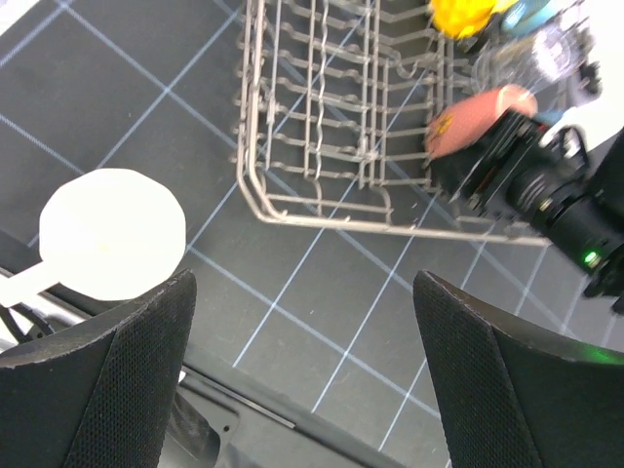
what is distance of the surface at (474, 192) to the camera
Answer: Close to 0.371 m.
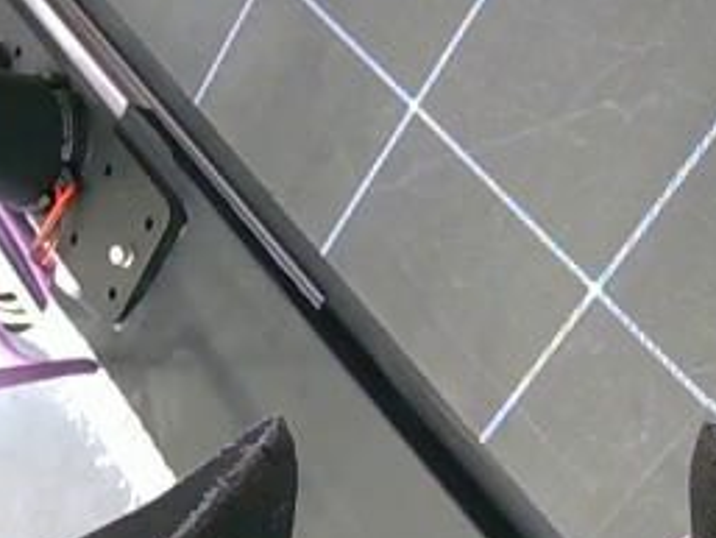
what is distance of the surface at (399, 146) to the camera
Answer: Close to 0.416 m.
